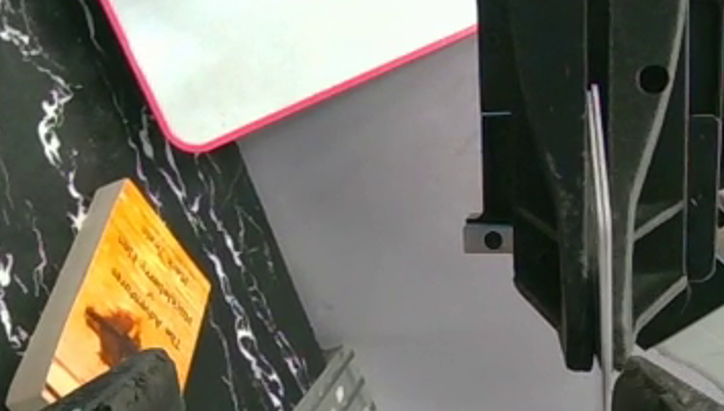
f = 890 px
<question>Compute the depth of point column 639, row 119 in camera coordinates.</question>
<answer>22.9 centimetres</answer>
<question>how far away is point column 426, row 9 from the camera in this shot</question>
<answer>69.3 centimetres</answer>
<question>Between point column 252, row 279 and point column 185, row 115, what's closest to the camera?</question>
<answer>point column 185, row 115</answer>
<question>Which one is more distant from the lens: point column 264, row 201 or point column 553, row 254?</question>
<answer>point column 264, row 201</answer>
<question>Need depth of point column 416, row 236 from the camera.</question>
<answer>80.2 centimetres</answer>
